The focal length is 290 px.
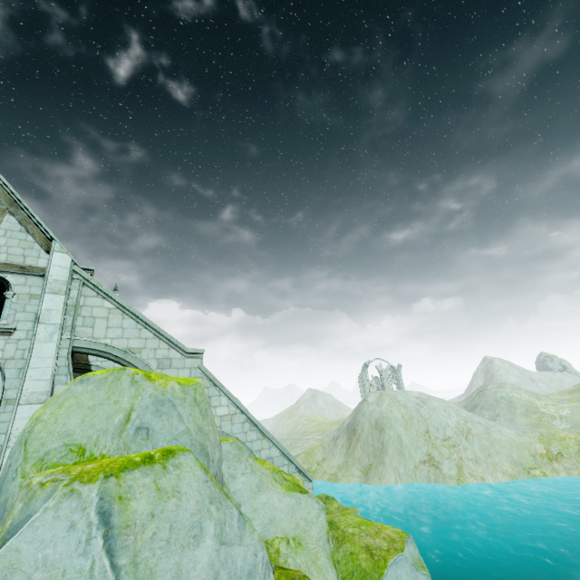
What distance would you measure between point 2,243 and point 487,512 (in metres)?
35.9

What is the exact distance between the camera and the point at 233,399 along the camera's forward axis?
1213 cm

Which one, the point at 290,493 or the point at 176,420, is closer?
the point at 176,420

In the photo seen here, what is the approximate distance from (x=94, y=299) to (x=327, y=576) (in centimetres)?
1140

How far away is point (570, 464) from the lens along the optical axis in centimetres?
2664

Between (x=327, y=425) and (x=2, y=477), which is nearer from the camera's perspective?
(x=2, y=477)

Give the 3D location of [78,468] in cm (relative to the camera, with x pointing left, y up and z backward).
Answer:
(253, -213, -346)

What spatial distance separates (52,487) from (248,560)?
2.79 m

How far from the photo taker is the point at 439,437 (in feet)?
102

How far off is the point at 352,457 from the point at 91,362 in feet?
99.7

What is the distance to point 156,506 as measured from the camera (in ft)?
11.5

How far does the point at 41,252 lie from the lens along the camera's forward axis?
1027 cm

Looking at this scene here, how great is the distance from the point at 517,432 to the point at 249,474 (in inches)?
1341

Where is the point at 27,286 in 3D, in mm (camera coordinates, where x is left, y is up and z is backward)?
(8792, 106, -9719)

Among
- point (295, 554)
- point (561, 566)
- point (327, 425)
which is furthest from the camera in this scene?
point (327, 425)

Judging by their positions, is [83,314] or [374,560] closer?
[374,560]

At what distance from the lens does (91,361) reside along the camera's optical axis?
1391 centimetres

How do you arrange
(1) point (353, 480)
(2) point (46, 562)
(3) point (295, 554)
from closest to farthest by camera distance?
(2) point (46, 562) → (3) point (295, 554) → (1) point (353, 480)

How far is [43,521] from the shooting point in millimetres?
3012

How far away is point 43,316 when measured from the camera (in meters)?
9.50

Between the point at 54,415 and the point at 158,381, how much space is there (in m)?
1.63

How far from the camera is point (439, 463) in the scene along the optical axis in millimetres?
29000

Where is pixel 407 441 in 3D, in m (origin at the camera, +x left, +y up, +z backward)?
(-12.55, -16.23, -31.02)
